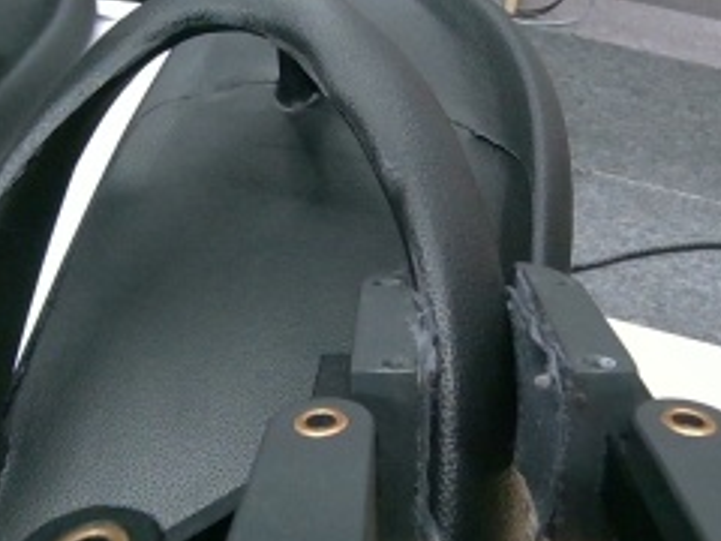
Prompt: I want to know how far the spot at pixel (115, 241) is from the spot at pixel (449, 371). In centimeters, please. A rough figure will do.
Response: About 13cm

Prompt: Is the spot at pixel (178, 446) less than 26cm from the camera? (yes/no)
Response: Yes

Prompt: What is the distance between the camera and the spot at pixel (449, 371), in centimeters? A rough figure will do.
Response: About 8cm

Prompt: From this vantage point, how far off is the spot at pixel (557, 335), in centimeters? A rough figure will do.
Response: About 8cm

